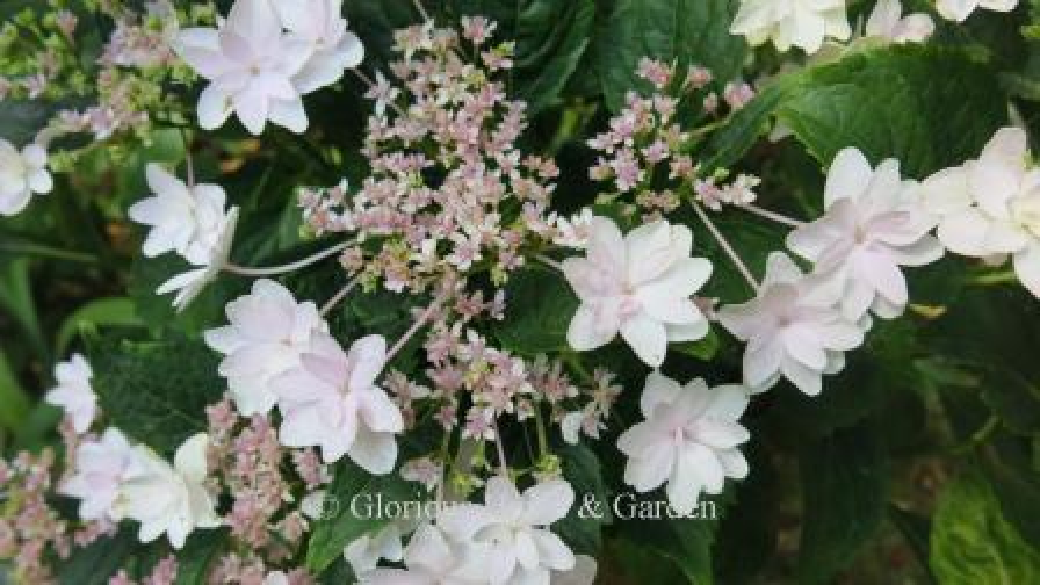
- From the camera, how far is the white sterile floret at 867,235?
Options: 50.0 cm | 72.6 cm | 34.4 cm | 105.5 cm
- 50.0 cm
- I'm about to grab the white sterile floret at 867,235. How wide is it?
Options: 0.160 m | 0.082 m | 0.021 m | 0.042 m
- 0.042 m
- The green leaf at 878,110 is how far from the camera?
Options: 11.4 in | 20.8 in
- 20.8 in
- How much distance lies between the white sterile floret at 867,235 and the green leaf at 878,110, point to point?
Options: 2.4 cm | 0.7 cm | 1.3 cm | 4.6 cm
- 4.6 cm
